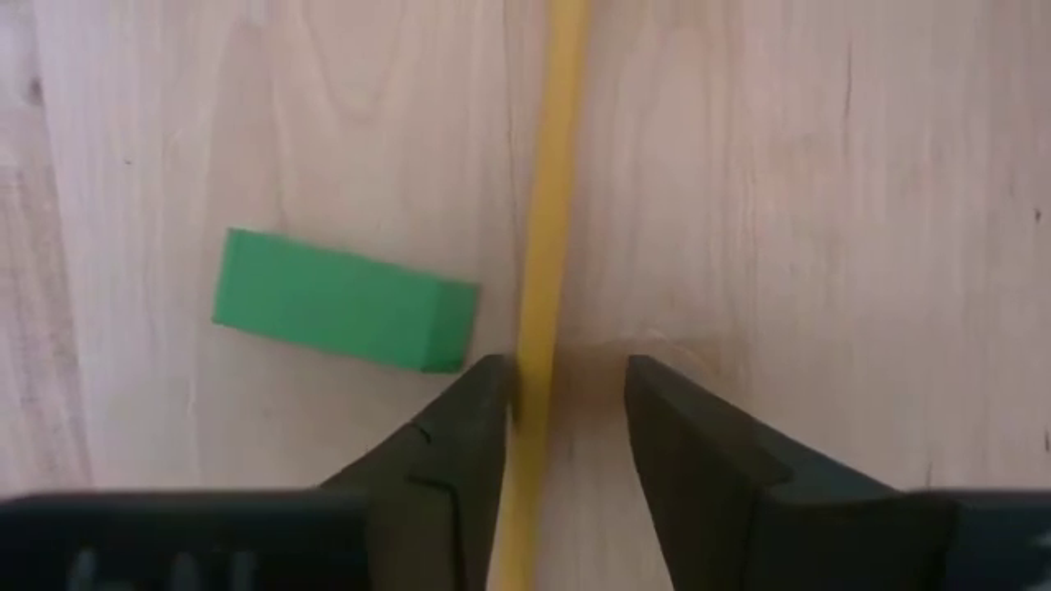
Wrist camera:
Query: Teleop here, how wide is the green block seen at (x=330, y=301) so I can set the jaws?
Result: It's about 19 millimetres across.
